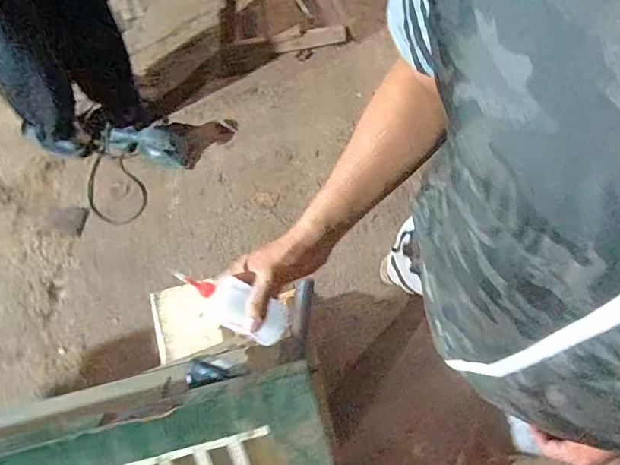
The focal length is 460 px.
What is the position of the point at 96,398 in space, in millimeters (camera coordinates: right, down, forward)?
(-323, 252, 724)

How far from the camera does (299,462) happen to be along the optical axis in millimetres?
562

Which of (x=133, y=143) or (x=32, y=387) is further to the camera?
(x=133, y=143)

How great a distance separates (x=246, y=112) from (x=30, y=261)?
836 mm

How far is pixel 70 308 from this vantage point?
4.797ft

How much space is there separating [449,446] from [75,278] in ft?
4.018

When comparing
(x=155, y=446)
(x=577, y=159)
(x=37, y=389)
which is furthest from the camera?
(x=37, y=389)

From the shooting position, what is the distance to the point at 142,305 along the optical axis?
1462 millimetres

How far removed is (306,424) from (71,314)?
3.794 ft

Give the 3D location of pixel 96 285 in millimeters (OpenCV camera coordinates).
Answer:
(-662, 165, 1487)

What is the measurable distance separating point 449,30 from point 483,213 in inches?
3.82

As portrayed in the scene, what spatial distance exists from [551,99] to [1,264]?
1710 millimetres

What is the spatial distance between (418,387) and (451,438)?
0.159 metres

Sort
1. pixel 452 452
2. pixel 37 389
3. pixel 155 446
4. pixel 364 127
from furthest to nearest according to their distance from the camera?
1. pixel 37 389
2. pixel 452 452
3. pixel 155 446
4. pixel 364 127

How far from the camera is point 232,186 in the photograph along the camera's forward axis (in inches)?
61.30

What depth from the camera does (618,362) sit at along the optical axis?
244 mm

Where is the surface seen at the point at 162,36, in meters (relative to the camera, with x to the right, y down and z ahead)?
(-0.534, -0.717, 1.726)

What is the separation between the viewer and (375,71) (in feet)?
5.340

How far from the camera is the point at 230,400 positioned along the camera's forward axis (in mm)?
533

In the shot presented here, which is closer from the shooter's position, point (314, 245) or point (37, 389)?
point (314, 245)

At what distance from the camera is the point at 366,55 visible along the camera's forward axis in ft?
5.373
